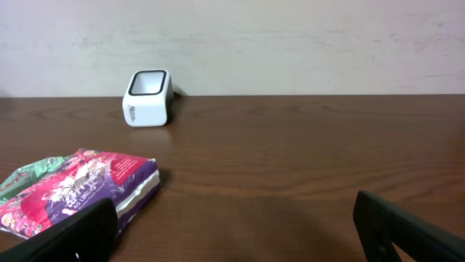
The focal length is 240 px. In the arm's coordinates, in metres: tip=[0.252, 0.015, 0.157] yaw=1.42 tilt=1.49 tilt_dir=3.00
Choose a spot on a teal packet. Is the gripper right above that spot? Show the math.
Teal packet: at (27, 174)
Where the gripper would land: below the picture
Error right in the picture: about -0.269 m
Error up in the picture: about 0.168 m
Picture right, in the arm's axes = (cos(yaw), sin(yaw)) = (cos(1.42), sin(1.42)) = (0.150, 0.989)
Picture up, in the arm's axes = (-sin(yaw), cos(yaw)) = (-0.989, 0.150)
Move = error right * picture right + error up * picture up = -0.269 * (0.150, 0.989) + 0.168 * (-0.989, 0.150) = (-0.207, -0.241) m
New position = tip + move = (0.252, 0.015) + (-0.207, -0.241) = (0.045, -0.226) m
Distance to move = sqrt((-0.207)^2 + (-0.241)^2) = 0.318 m
Lined up (within 0.02 m)? 0.318 >= 0.02, so no
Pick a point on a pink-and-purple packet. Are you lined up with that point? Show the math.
Pink-and-purple packet: at (99, 175)
Where the gripper would land: below the picture
Error right in the picture: about -0.160 m
Error up in the picture: about 0.149 m
Picture right, in the arm's axes = (cos(yaw), sin(yaw)) = (cos(1.42), sin(1.42)) = (0.150, 0.989)
Picture up, in the arm's axes = (-sin(yaw), cos(yaw)) = (-0.989, 0.150)
Move = error right * picture right + error up * picture up = -0.160 * (0.150, 0.989) + 0.149 * (-0.989, 0.150) = (-0.171, -0.136) m
New position = tip + move = (0.252, 0.015) + (-0.171, -0.136) = (0.081, -0.121) m
Distance to move = sqrt((-0.171)^2 + (-0.136)^2) = 0.218 m
Lined up (within 0.02 m)? 0.218 >= 0.02, so no
